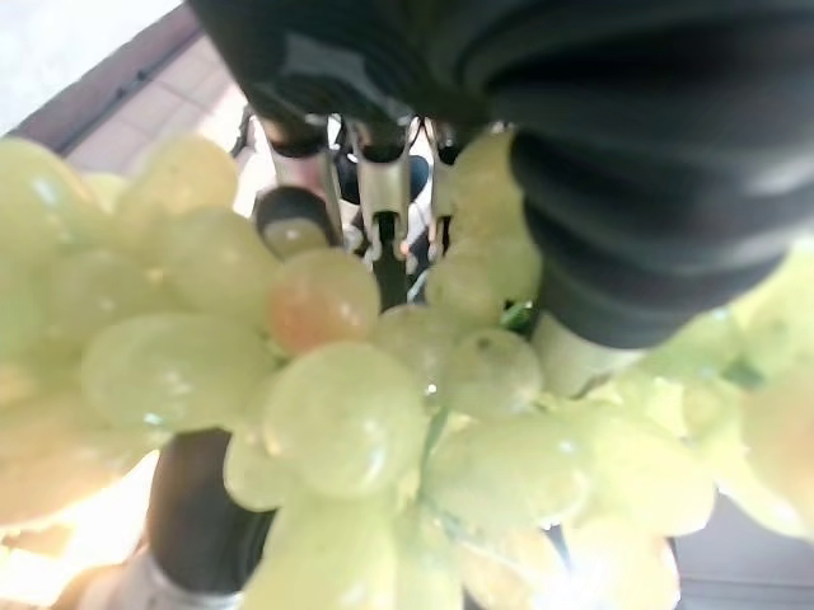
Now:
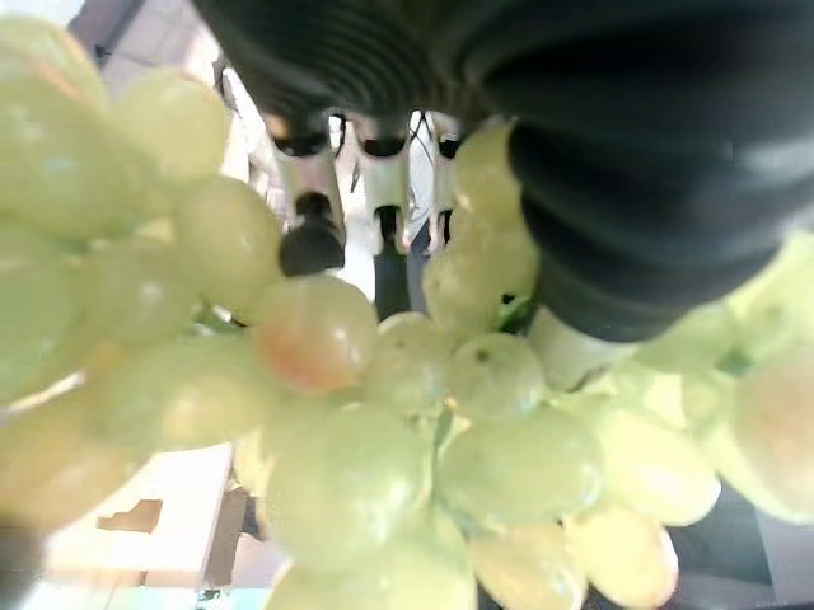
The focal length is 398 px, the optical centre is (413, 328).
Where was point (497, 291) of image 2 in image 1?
moved
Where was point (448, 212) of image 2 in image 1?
on the gripper
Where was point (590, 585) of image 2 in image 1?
[463, 590]
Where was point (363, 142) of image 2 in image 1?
on the gripper
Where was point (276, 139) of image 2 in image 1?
on the gripper
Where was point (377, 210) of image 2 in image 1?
on the gripper
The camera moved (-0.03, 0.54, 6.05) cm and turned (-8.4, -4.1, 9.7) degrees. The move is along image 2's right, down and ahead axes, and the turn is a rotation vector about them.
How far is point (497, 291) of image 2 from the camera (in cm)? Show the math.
Match in image 1: it moved, so can't triangulate
Depth ≈ 8.5 cm
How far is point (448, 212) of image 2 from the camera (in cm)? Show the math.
Match in image 1: it moves with the camera, so can't triangulate
Depth ≈ 11.4 cm
